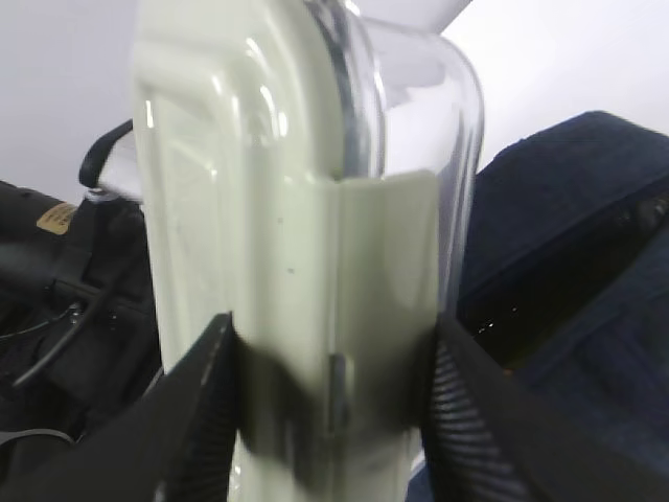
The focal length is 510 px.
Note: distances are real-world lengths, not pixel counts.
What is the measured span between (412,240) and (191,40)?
6.7 centimetres

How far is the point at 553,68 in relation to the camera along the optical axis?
53.5 centimetres

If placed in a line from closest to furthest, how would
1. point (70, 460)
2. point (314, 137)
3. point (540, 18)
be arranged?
1. point (70, 460)
2. point (314, 137)
3. point (540, 18)

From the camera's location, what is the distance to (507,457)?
0.213 feet

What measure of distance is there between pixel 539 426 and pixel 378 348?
0.116 ft

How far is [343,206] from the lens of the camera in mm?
92

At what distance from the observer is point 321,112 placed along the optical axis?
0.299 feet

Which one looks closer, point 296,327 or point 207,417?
point 207,417

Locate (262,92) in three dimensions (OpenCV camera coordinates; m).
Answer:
(-0.014, -0.026, 0.096)

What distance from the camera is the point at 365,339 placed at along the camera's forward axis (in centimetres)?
10.0

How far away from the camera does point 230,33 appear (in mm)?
104

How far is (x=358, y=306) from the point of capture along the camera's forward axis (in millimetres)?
98

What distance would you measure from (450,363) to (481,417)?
16 millimetres

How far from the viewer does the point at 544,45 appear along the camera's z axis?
56.4 centimetres

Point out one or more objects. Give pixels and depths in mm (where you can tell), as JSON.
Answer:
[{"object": "navy bag", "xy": [570, 272]}, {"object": "green lid", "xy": [241, 241], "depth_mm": 105}]

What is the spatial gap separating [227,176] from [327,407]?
0.169 feet

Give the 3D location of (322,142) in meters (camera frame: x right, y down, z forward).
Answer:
(-0.003, -0.016, 0.091)

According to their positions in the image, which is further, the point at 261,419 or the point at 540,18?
the point at 540,18
